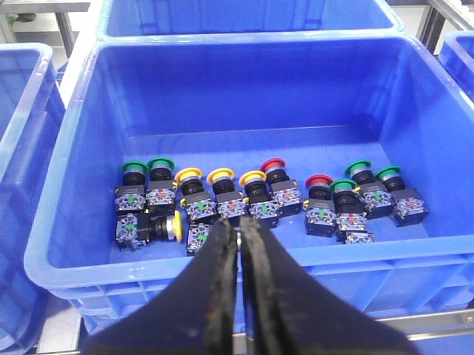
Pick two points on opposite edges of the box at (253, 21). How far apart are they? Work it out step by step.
Physical span ~ 42.4 cm
Opposite edges: (100, 21), (400, 21)
Span in the image = 400 - 100 = 300 px
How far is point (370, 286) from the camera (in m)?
0.325
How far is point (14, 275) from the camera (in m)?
0.339
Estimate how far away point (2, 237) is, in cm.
32.2
